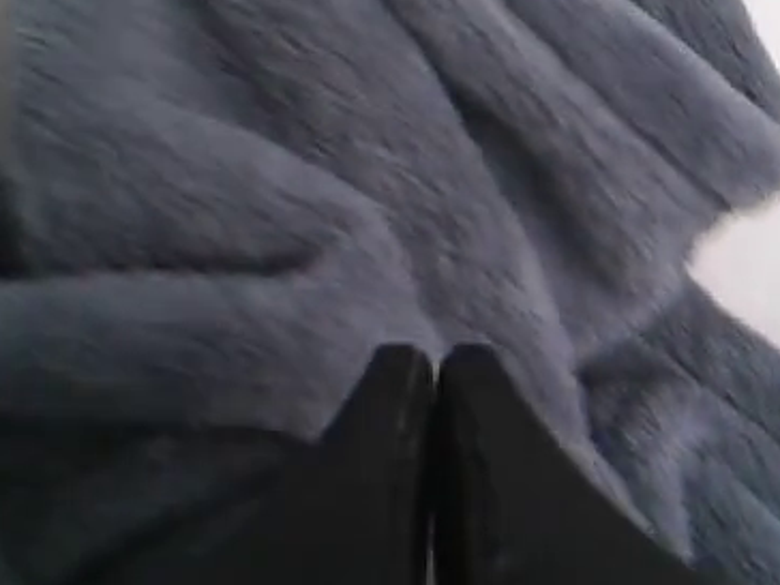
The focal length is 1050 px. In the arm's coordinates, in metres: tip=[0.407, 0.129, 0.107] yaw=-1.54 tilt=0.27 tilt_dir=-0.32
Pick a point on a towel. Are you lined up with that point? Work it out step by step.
Towel: pixel (391, 58)
Going straight down, the gripper lands at: (367, 280)
Offset right in the image ≈ 0.001 m
Offset up in the image ≈ 0.049 m
Image right, in the arm's axes = (cos(yaw), sin(yaw)) = (cos(-1.54), sin(-1.54)) = (0.031, -1.000)
Image up, in the arm's axes = (-sin(yaw), cos(yaw)) = (1.000, 0.031)
Move = offset right × image right + offset up × image up = 0.001 × (0.031, -1.000) + 0.049 × (1.000, 0.031) = (0.049, 0.001) m
Target = tip + move = (0.407, 0.129) + (0.049, 0.001) = (0.456, 0.130) m
Distance to move = √(0.049² + 0.001²) = 0.049 m
Lined up (within 0.02 m)? 0.049 ≥ 0.02, so no
